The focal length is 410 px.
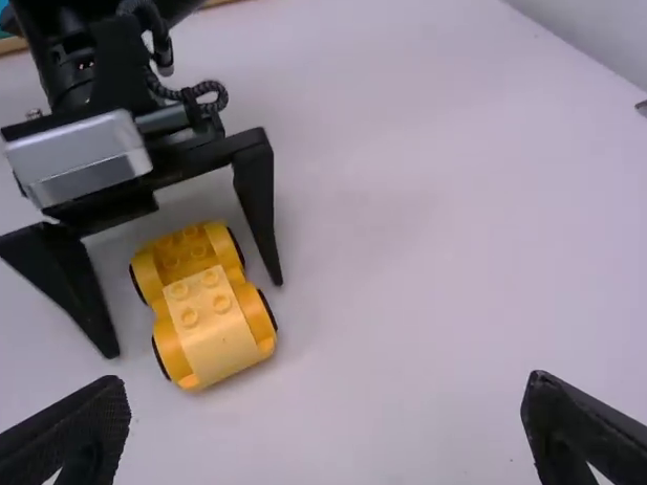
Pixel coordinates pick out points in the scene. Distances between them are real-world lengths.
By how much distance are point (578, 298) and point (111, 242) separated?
0.971 ft

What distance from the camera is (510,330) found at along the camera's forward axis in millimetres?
235

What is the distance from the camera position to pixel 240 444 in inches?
7.86

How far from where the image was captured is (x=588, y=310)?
243mm

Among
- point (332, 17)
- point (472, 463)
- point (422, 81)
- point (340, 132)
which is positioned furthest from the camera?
point (332, 17)

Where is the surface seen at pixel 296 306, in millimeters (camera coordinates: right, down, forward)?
(-16, 38, 243)

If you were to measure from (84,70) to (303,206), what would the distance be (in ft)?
0.48

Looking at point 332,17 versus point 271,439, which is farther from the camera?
point 332,17

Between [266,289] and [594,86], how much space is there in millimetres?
350

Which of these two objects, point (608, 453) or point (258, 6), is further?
point (258, 6)

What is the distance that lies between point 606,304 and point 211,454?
0.24 m

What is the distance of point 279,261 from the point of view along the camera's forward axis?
0.775 ft

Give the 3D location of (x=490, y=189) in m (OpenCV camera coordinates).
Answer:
(0.120, -0.039, 0.297)

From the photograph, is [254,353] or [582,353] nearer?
[254,353]

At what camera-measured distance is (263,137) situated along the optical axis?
0.21m

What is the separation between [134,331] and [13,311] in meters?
0.08

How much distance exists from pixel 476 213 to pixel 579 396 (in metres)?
0.22

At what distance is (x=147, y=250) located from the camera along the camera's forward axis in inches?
9.19

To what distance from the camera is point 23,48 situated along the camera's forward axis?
38.9 cm

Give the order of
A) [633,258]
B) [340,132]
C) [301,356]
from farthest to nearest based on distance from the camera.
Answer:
[340,132] → [633,258] → [301,356]

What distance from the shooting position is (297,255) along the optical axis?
0.865ft

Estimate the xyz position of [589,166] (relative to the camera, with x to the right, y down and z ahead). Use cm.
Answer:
(20.3, -5.8, 31.3)

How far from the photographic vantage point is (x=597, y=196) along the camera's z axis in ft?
0.97
